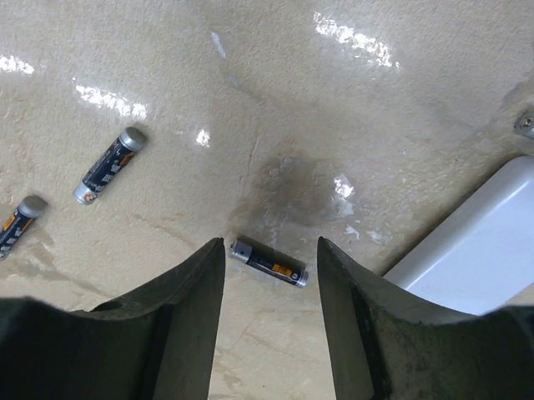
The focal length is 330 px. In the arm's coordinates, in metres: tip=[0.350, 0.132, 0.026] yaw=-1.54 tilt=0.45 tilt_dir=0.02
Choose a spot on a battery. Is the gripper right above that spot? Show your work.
Battery: pixel (130, 141)
Where the gripper would land: (270, 228)
Gap right in the image ≈ -0.057 m
Gap up in the image ≈ 0.047 m
Image right, in the arm's axes = (cos(yaw), sin(yaw)) = (cos(-1.54), sin(-1.54)) = (0.031, -1.000)
Image up, in the arm's axes = (-sin(yaw), cos(yaw)) = (1.000, 0.031)
Move = gap right * image right + gap up * image up = -0.057 * (0.031, -1.000) + 0.047 * (1.000, 0.031) = (0.045, 0.058) m
Goal = tip + move = (0.350, 0.132) + (0.045, 0.058) = (0.395, 0.190) m
Length of the move = sqrt(0.045^2 + 0.058^2) = 0.073 m
Lined up (within 0.02 m)? 0.073 >= 0.02, so no
